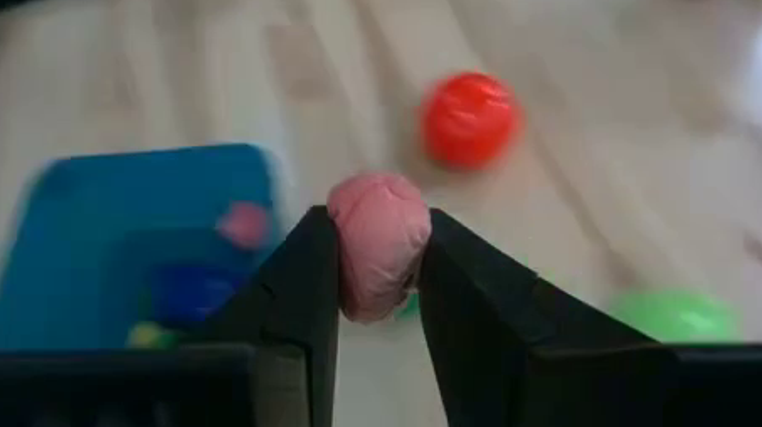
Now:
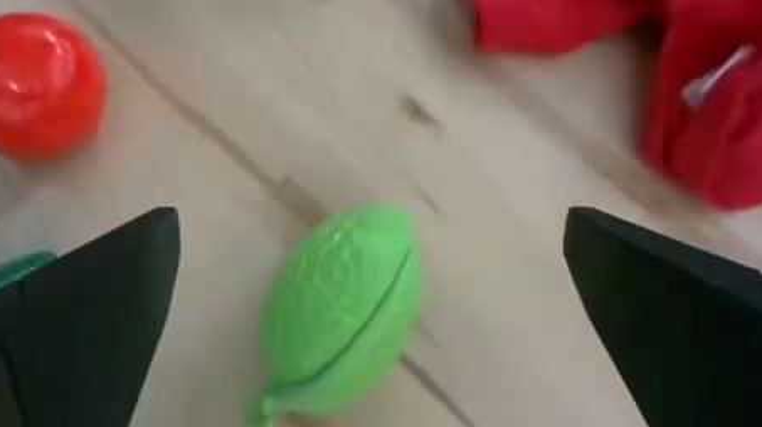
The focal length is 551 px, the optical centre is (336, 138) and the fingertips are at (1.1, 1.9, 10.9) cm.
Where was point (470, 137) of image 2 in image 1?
out of view
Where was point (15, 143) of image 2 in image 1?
[445, 150]
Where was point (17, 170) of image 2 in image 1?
[428, 170]
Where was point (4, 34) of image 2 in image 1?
[468, 83]
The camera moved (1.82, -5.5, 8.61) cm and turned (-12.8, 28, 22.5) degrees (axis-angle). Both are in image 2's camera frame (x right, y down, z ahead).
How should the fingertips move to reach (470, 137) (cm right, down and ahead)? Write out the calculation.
Match in image 1: out of view, so can't triangulate
Depth ≈ 24.3 cm
Right of the camera = (x − centre x) × depth / focal length = (470 − 336) × 24.3 / 551 = 5.9 cm
Down from the camera = (y − centre y) × depth / focal length = (137 − 138) × 24.3 / 551 = 0.0 cm
Offset = (right, down, depth) − fingertips = (5.9, 0.0, 24.3) − (1.1, 1.9, 10.9) = (4.8, -1.9, 13.4) cm
Would closing now pinch that exact spot? no
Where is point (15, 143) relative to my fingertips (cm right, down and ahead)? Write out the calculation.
Match in image 1: (445, 150)
Lens distortion: small
Without the rotation = (445, 150) rotated by (12.8, -28, -22.5) degrees = (145, 35)
Parallax in x = 145 − 15 = 130 px
Pixels from centre = 145 − 336 = -191 px
Depth = (focal length × move right − pixels from centre × move ahead) / parallax = (551 × 1.82 − (-191) × 8.61) / 130 = (1002.82 − (-1644.51)) / 130 = 2647.33 / 130 = 20.4 cm
Right of the camera = (x − centre x) × depth / focal length = (15 − 336) × 20.4 / 551 = -11.9 cm
Down from the camera = (y − centre y) × depth / focal length = (143 − 138) × 20.4 / 551 = 0.2 cm
Offset = (right, down, depth) − fingertips = (-11.9, 0.2, 20.4) − (1.1, 1.9, 10.9) = (-13.0, -1.7, 9.5) cm
Would closing now pinch that exact spot? no
